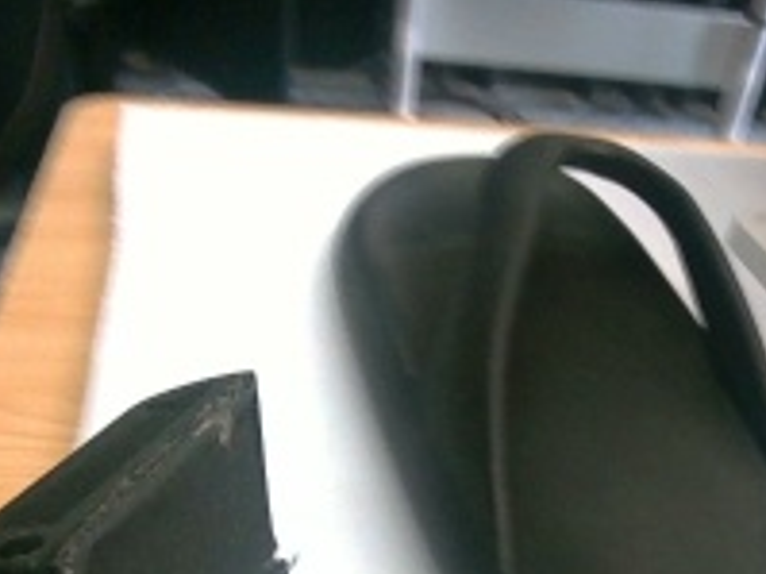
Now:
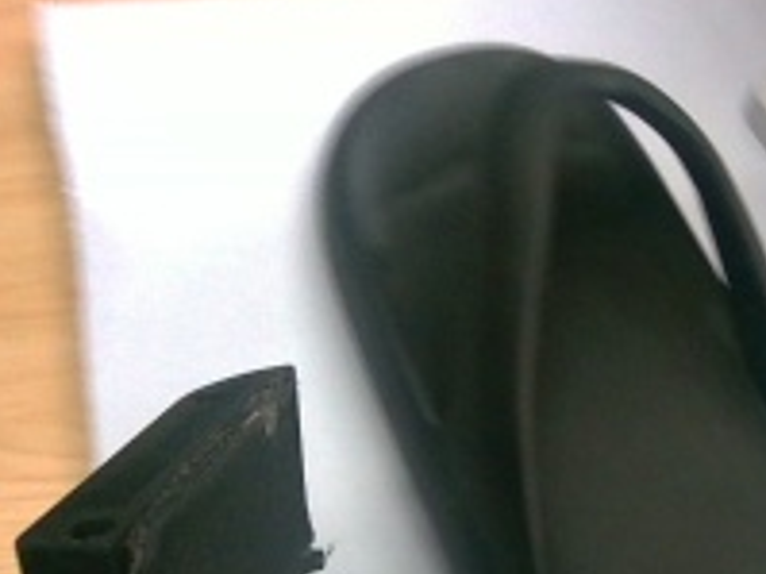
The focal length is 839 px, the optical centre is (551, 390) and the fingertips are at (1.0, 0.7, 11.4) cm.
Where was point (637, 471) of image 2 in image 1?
[605, 447]
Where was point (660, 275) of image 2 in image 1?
[638, 313]
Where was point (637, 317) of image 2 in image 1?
[614, 339]
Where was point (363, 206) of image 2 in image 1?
[375, 240]
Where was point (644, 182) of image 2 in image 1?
[628, 250]
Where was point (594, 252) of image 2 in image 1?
[578, 295]
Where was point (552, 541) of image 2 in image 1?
[518, 494]
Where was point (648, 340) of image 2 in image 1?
[624, 356]
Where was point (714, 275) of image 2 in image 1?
[689, 315]
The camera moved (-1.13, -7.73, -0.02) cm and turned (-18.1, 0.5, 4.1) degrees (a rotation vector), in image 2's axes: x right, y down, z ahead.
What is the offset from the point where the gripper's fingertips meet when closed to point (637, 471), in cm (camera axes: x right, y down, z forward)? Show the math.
Match in image 1: (605, 447)
Lens distortion: small
Corrected for the turn = (605, 447) rotated by (18.1, -0.5, -4.1) degrees = (593, 174)
Parallax in y = 174 − 471 = -297 px
Pixels from centre = 174 − 390 = -216 px
Depth = (focal length × move down − pixels from centre × move ahead) / parallax = (839 × (-7.73) − (-216) × (-0.02)) / (-297) = (-6485.47 − 4.32) / (-297) = -6489.79 / (-297) = 21.9 cm
Right of the camera = (x − centre x) × depth / focal length = (637 − 551) × 21.9 / 839 = 2.2 cm
Down from the camera = (y − centre y) × depth / focal length = (471 − 390) × 21.9 / 839 = 2.1 cm
Offset = (right, down, depth) − fingertips = (2.2, 2.1, 21.9) − (1.0, 0.7, 11.4) = (1.2, 1.4, 10.5) cm
Between the fingers? no
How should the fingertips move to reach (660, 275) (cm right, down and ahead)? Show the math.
Match in image 1: (638, 313)
Lens distortion: small
Corrected for the turn = (638, 313) rotated by (18.1, -0.5, -4.1) degrees = (621, 22)
Parallax in y = 22 − 275 = -253 px
Pixels from centre = 22 − 390 = -368 px
Depth = (focal length × move down − pixels from centre × move ahead) / parallax = (839 × (-7.73) − (-368) × (-0.02)) / (-253) = (-6485.47 − 7.36) / (-253) = -6492.83 / (-253) = 25.7 cm
Right of the camera = (x − centre x) × depth / focal length = (660 − 551) × 25.7 / 839 = 3.3 cm
Down from the camera = (y − centre y) × depth / focal length = (275 − 390) × 25.7 / 839 = -3.5 cm
Offset = (right, down, depth) − fingertips = (3.3, -3.5, 25.7) − (1.0, 0.7, 11.4) = (2.3, -4.2, 14.3) cm
Between the fingers? no
